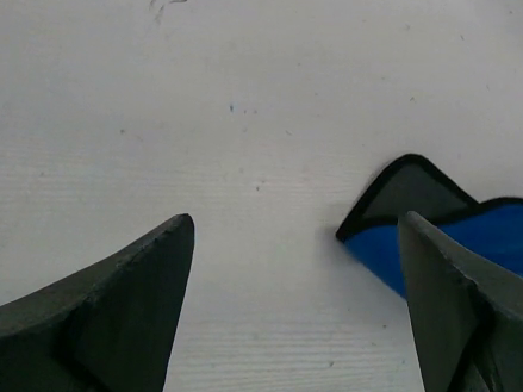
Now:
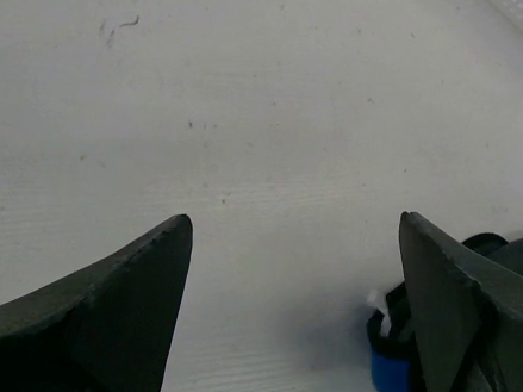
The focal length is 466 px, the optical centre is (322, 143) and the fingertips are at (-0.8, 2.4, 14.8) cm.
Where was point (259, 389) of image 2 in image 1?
[277, 379]
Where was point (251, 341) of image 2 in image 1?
[274, 331]
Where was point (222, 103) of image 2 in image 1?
[264, 88]
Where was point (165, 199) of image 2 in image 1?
[200, 180]
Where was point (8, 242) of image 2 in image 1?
[46, 208]
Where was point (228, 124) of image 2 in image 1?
[268, 111]
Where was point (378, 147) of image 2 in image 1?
[416, 147]
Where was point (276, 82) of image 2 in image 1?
[320, 73]
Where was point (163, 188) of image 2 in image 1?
[199, 170]
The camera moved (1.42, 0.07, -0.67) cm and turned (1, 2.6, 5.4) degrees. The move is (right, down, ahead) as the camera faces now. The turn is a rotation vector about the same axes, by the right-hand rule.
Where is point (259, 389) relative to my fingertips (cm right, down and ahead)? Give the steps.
Match in image 1: (277, 379)
Lens distortion: small, but the parallax is too slight for a reliable depth
Estimated depth ≈ 32.4 cm
Right of the camera ≈ -4.4 cm
Down from the camera ≈ 17.3 cm
From the fingertips = (right, down, depth) − fingertips = (-4.4, 17.3, 32.4) − (-0.8, 2.4, 14.8) = (-3.6, 14.9, 17.6) cm
If I closed now, would that point be between the fingertips? no
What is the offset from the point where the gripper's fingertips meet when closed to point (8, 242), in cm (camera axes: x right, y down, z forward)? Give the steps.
Match in image 1: (46, 208)
Lens distortion: small
Without the rotation = (46, 208) rotated by (-1, -2.6, -5.4) degrees = (24, 246)
Disparity in x = 24 − 8 = 16 px
Pixels from centre = 24 − 322 = -298 px
Depth = (focal length × move right − pixels from centre × move ahead) / disparity = (466 × 1.42 − (-298) × (-0.67)) / 16 = (661.72 − 199.66) / 16 = 462.06 / 16 = 28.9 cm
Right of the camera ≈ -19.7 cm
Down from the camera ≈ 6.2 cm
From the fingertips = (right, down, depth) − fingertips = (-19.7, 6.2, 28.9) − (-0.8, 2.4, 14.8) = (-18.9, 3.8, 14.1) cm
If I closed now, would that point be between the fingertips? no
